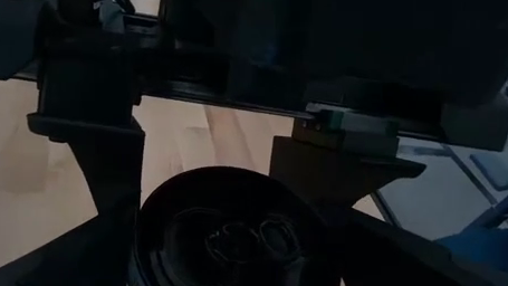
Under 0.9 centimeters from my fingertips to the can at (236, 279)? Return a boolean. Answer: False
